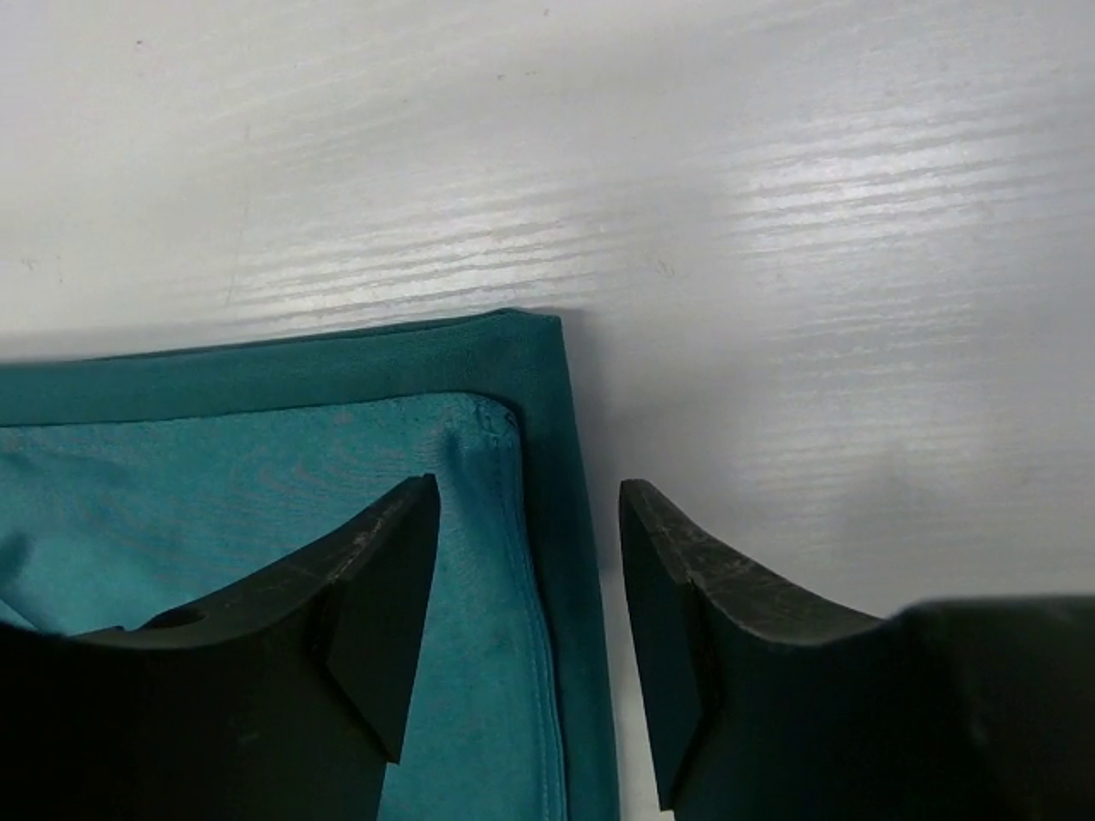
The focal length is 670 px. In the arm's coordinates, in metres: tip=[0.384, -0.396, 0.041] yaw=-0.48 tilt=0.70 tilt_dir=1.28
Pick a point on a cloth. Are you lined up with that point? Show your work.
Cloth: at (503, 354)
Going straight down, the gripper lands at: (541, 470)
Offset right in the picture ≈ -0.009 m
Offset up in the picture ≈ 0.028 m
Picture right, in the arm's axes = (cos(yaw), sin(yaw)) = (cos(-0.48), sin(-0.48)) = (0.887, -0.462)
Picture up, in the arm's axes = (-sin(yaw), cos(yaw)) = (0.462, 0.887)
Move = offset right × picture right + offset up × picture up = -0.009 × (0.887, -0.462) + 0.028 × (0.462, 0.887) = (0.005, 0.029) m
New position = tip + move = (0.384, -0.396) + (0.005, 0.029) = (0.389, -0.367) m
Length of the move = √(0.005² + 0.029²) = 0.029 m
Lined up (within 0.02 m)? 0.029 ≥ 0.02, so no
